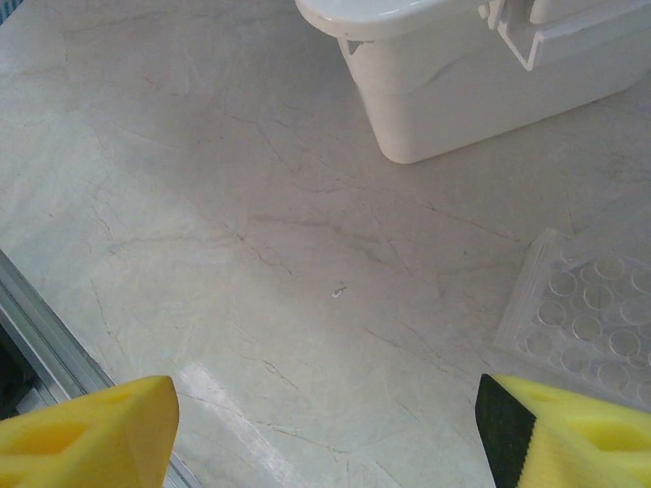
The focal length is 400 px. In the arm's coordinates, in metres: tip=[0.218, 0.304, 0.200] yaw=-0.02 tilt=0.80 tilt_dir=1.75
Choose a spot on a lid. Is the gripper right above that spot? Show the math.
Lid: pixel (344, 19)
Spot straight below the gripper: (381, 383)
Offset right in the picture ≈ 0.006 m (measured in the arm's xy plane; from this camera angle, the point appears left of the landing spot)
Offset up in the picture ≈ 0.122 m
Picture right, in the arm's axes = (cos(yaw), sin(yaw)) = (cos(-0.02), sin(-0.02)) = (1.000, -0.020)
Picture up, in the arm's axes = (-sin(yaw), cos(yaw)) = (0.020, 1.000)
Move = offset right × picture right + offset up × picture up = 0.006 × (1.000, -0.020) + 0.122 × (0.020, 1.000) = (0.008, 0.122) m
Target = tip + move = (0.218, 0.304) + (0.008, 0.122) = (0.226, 0.426) m
Distance to move = √(0.008² + 0.122²) = 0.122 m
Lined up (within 0.02 m)? 0.122 ≥ 0.02, so no
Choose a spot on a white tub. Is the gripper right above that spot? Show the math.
White tub: pixel (441, 81)
Spot straight below the gripper: (381, 383)
Offset right in the picture ≈ 0.046 m
Offset up in the picture ≈ 0.144 m
Picture right, in the arm's axes = (cos(yaw), sin(yaw)) = (cos(-0.02), sin(-0.02)) = (1.000, -0.020)
Picture up, in the arm's axes = (-sin(yaw), cos(yaw)) = (0.020, 1.000)
Move = offset right × picture right + offset up × picture up = 0.046 × (1.000, -0.020) + 0.144 × (0.020, 1.000) = (0.049, 0.143) m
Target = tip + move = (0.218, 0.304) + (0.049, 0.143) = (0.267, 0.447) m
Distance to move = √(0.049² + 0.143²) = 0.151 m
Lined up (within 0.02 m)? 0.151 ≥ 0.02, so no
